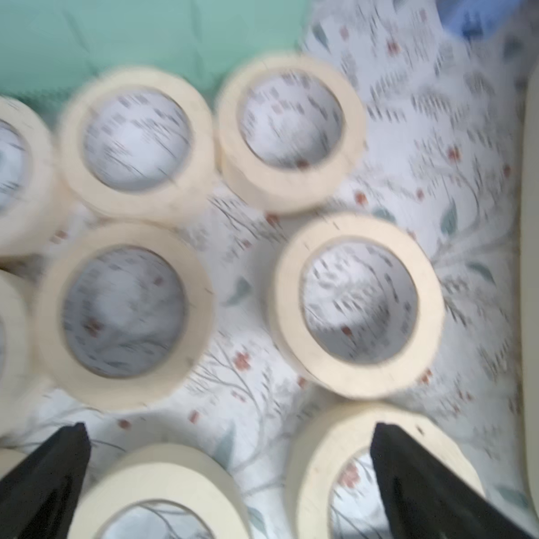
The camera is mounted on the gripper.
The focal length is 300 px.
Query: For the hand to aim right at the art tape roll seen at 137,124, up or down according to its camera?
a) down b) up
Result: b) up
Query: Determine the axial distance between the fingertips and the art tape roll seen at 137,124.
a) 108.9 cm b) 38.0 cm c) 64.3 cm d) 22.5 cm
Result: d) 22.5 cm
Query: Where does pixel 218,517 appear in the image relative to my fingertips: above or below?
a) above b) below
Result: b) below
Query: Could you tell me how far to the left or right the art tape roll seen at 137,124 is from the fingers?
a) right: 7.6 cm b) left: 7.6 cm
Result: b) left: 7.6 cm
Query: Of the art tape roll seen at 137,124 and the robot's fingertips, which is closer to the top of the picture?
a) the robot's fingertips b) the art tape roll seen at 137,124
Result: b) the art tape roll seen at 137,124
